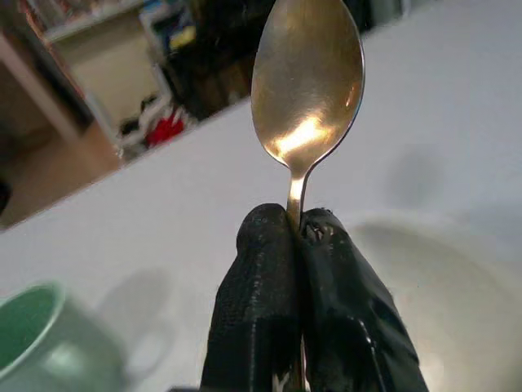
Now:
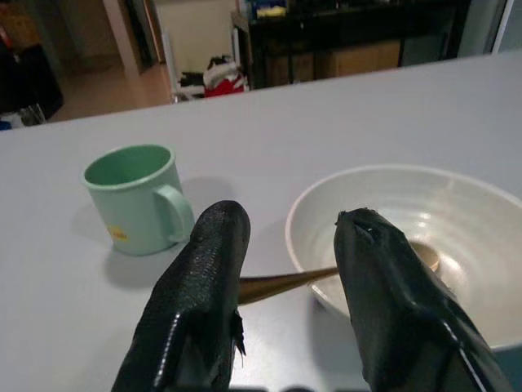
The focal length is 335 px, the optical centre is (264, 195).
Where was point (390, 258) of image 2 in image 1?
on the gripper
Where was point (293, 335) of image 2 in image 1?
out of view
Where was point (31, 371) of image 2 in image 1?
out of view
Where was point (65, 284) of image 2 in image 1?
out of view
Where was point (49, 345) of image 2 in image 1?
out of view
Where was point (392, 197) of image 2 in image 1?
hidden
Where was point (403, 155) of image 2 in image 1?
[341, 173]
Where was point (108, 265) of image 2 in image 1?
out of view
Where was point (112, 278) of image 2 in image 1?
out of view
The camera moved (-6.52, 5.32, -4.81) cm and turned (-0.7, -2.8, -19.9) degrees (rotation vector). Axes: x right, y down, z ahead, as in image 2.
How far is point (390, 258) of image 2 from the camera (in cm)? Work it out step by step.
In image 1: it moves with the camera, so can't triangulate
Depth ≈ 6.9 cm
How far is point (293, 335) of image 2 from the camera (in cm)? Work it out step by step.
In image 1: out of view, so can't triangulate
Depth ≈ 22.1 cm
